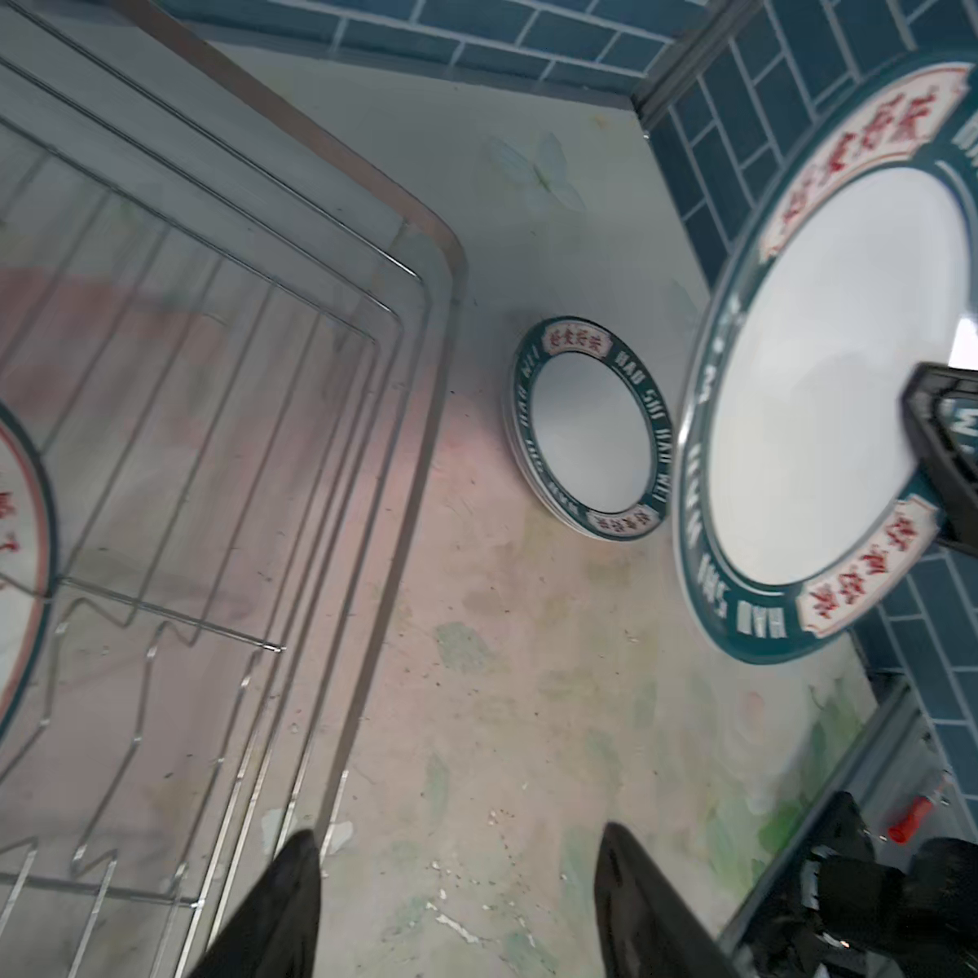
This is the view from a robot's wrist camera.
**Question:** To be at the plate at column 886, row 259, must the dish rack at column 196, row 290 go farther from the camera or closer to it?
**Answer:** closer

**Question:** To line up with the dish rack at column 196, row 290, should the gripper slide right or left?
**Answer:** left

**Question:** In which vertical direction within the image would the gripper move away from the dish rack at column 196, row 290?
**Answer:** down

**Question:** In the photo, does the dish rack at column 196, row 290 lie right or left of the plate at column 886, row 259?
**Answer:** left

